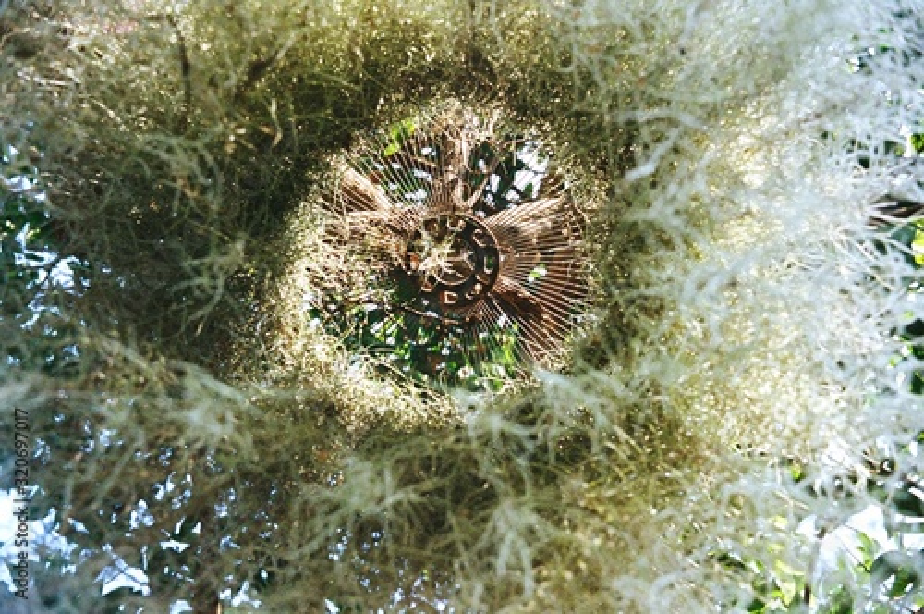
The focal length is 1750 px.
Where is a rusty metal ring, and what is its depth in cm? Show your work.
Pixel: (453, 259)
Endpoints: (431, 217), (474, 304)
Span in the image = sqrt((474 - 431)^2 + (304 - 217)^2) = 97 px
Actual span: about 14.0 cm
Distance from the camera = focal length * actual span / span in the image = 1750 * 14.0 / 97 = 252.6 cm
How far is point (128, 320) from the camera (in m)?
2.20
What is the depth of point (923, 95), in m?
2.22
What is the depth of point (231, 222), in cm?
222.7
